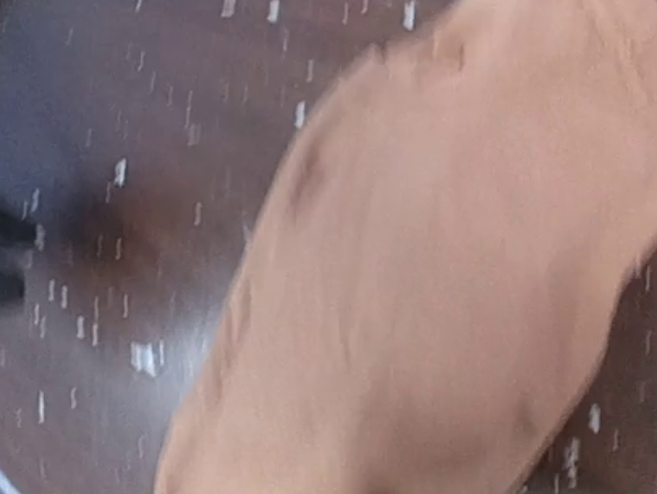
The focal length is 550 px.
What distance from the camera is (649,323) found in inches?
4.91

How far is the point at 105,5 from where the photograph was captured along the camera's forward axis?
7.98 inches

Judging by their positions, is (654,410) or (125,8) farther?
(125,8)

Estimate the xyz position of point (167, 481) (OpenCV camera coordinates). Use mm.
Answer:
(-55, 79, 169)

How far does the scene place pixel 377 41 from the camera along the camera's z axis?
158 millimetres

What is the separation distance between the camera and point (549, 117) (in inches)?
4.80

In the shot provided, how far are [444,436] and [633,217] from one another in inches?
2.78

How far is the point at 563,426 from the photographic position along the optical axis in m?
0.131

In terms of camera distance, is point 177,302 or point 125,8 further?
point 125,8

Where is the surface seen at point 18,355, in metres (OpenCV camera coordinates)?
(-0.132, 0.046, 0.206)

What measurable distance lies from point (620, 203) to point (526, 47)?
45 millimetres

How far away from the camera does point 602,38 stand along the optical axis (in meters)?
0.118

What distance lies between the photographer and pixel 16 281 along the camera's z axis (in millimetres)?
153

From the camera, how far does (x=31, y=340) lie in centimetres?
20.3

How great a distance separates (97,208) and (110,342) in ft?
0.162

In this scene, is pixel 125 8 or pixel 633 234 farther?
pixel 125 8

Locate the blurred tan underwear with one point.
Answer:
(465, 272)

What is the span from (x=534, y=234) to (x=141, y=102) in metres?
0.144
